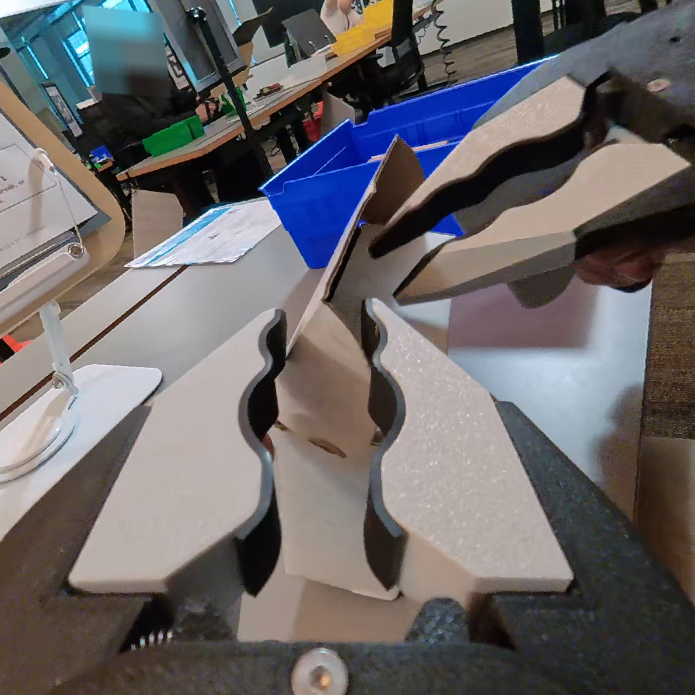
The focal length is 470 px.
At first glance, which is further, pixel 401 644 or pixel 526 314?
pixel 526 314

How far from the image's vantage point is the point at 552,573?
0.07m

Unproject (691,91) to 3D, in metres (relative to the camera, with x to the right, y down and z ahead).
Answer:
(0.115, -0.086, 0.165)

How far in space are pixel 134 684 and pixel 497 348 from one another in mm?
302

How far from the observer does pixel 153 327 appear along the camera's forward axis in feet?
1.84

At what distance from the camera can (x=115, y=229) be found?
1.317 ft

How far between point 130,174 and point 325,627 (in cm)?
287.1

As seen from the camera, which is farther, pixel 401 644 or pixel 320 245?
pixel 320 245

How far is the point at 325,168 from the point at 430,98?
0.14 metres

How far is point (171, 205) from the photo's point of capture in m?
2.75

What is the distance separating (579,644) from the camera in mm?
57

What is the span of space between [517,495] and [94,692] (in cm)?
6.3

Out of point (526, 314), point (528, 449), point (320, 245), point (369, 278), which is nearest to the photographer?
point (528, 449)

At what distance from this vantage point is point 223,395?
9.6 cm

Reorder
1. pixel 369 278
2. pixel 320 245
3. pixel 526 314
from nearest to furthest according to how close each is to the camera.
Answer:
pixel 369 278
pixel 526 314
pixel 320 245

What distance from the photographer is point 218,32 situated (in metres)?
1.34

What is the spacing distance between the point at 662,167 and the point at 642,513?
22.8 centimetres

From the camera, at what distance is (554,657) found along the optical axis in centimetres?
5.6

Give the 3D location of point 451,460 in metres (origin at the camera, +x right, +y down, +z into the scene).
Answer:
(0.018, 0.020, 0.083)

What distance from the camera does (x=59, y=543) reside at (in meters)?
0.07

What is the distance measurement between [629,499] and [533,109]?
0.17 meters

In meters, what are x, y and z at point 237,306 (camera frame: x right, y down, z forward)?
(-0.125, -0.047, 0.523)
